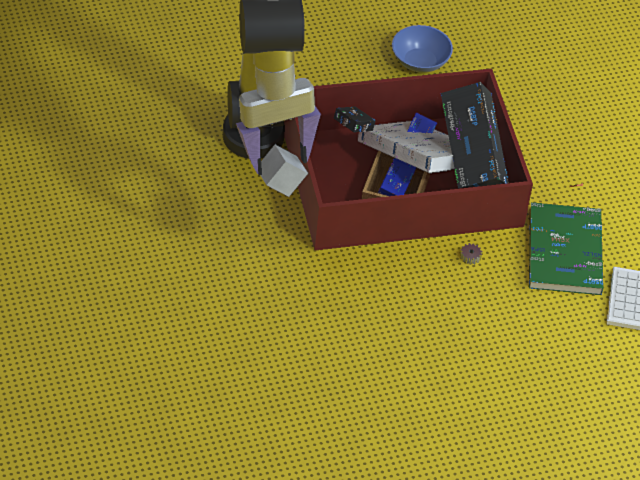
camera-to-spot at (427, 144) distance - 4.2 metres
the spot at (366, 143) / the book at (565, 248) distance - 0.4 metres
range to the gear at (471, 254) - 4.1 metres
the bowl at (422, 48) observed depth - 4.5 metres
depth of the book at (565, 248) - 4.1 metres
